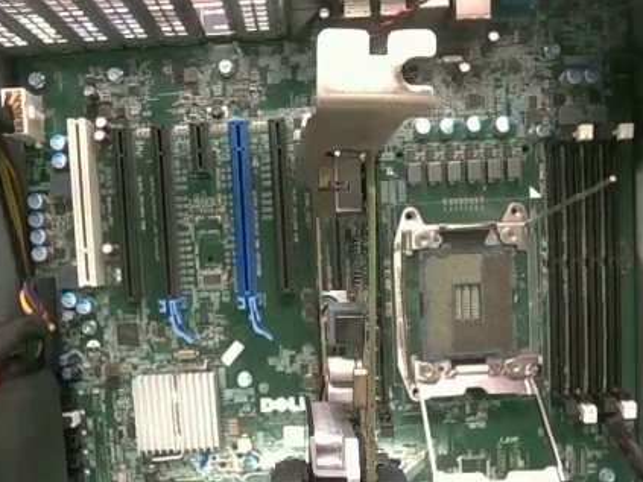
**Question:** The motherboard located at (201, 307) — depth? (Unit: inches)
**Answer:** 12.5 in

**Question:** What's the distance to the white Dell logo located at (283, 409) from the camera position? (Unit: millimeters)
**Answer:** 315 mm

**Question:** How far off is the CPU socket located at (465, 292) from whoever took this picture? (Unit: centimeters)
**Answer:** 31.9 cm

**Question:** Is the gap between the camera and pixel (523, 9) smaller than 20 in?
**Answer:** yep

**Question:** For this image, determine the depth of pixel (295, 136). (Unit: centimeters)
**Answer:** 32.0 cm

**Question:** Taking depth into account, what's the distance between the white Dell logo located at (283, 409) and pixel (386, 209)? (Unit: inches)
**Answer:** 4.7 in

